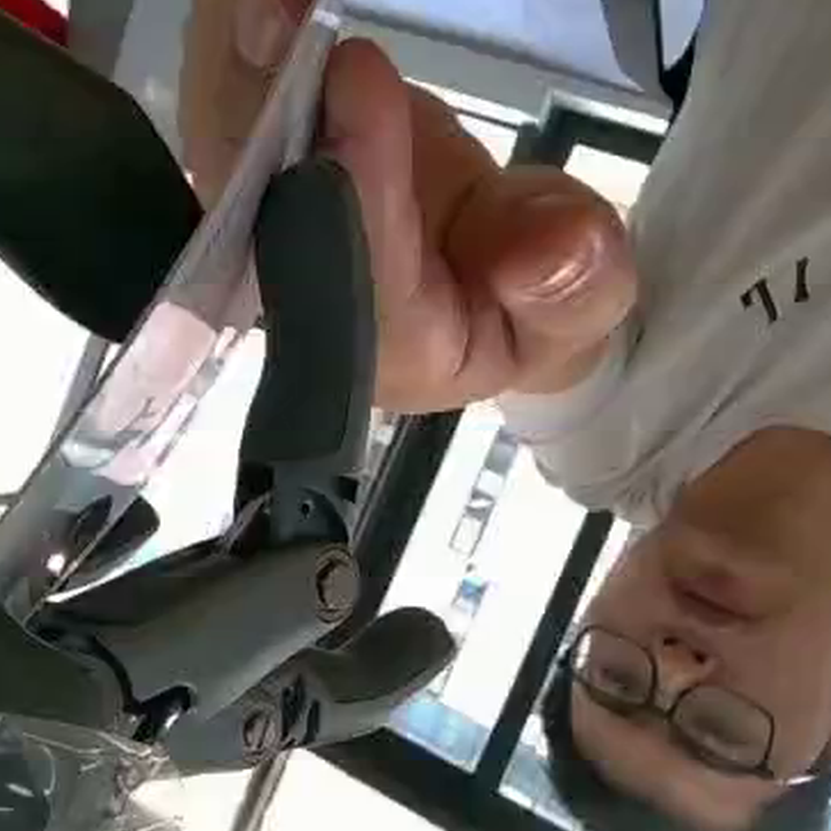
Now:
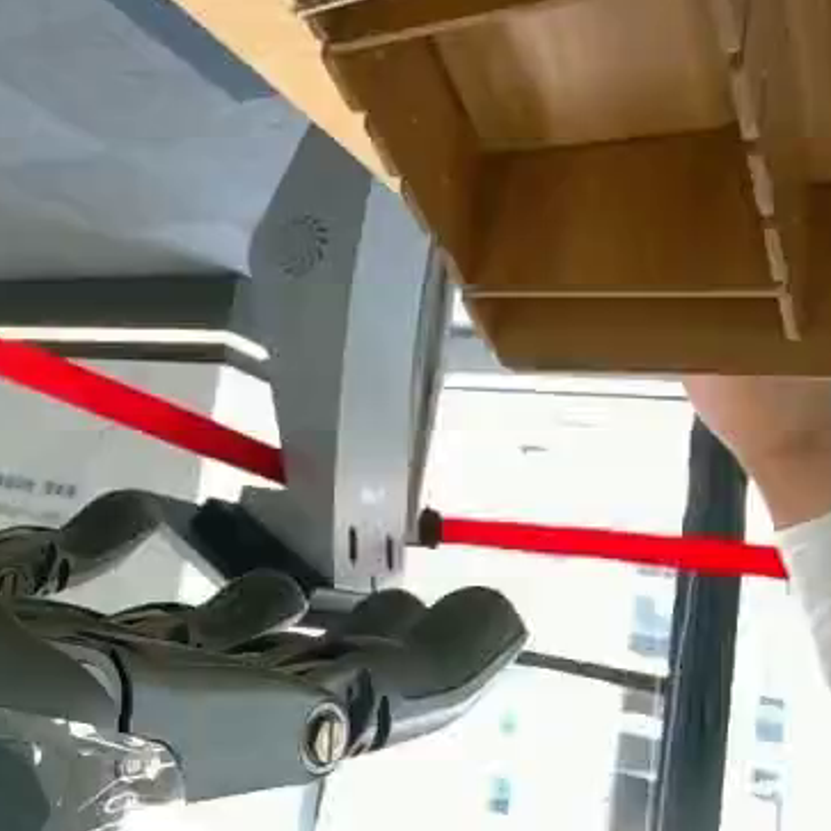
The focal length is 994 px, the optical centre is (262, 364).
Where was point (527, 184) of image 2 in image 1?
out of view
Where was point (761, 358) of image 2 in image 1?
out of view
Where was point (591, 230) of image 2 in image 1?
out of view
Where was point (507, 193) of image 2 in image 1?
out of view
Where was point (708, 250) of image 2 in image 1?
out of view
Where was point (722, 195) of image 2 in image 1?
out of view
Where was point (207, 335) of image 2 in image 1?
out of view
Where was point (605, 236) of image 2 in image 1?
out of view
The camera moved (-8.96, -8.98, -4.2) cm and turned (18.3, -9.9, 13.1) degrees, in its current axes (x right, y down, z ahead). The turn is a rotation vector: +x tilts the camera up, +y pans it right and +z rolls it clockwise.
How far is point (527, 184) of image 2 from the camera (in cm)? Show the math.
Match in image 1: out of view, so can't triangulate
Depth by eye ≈ 33.5 cm
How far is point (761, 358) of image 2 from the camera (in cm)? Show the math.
Match in image 1: out of view, so can't triangulate
Depth by eye ≈ 29.9 cm
